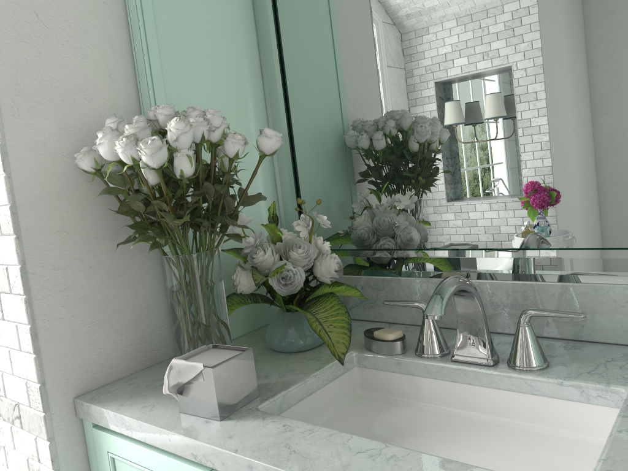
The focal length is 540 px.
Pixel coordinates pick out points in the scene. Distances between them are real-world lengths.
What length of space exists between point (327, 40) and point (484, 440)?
3.62 feet

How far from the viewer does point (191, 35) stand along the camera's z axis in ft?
4.93

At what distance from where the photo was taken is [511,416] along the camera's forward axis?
1.12 meters

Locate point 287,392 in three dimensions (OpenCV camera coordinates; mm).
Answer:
(-57, 382, 1156)

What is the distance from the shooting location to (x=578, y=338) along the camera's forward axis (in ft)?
4.03

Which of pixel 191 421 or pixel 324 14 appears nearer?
pixel 191 421

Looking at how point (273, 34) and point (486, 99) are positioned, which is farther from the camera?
point (273, 34)

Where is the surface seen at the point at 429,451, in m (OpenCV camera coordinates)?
(0.22, 0.46, 1.05)

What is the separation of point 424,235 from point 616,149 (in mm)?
496

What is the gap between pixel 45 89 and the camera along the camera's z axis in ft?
4.08

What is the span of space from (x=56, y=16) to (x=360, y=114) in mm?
797

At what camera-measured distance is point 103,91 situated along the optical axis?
135 cm

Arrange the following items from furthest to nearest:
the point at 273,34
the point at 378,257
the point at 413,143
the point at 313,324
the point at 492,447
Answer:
the point at 273,34, the point at 378,257, the point at 413,143, the point at 313,324, the point at 492,447

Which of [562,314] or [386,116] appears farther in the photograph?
[386,116]

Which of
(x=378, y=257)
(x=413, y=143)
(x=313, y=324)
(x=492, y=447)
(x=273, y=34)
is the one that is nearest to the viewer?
(x=492, y=447)

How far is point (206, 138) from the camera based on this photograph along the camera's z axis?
116cm

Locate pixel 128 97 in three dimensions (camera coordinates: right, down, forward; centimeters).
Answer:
(-48, -30, 141)

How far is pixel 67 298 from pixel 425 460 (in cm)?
88

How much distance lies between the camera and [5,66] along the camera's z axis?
1178 millimetres

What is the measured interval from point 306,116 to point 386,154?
0.97 ft

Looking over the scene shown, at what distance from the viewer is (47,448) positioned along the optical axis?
47.9 inches

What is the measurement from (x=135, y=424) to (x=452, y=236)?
86 centimetres

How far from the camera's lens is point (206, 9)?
5.09ft
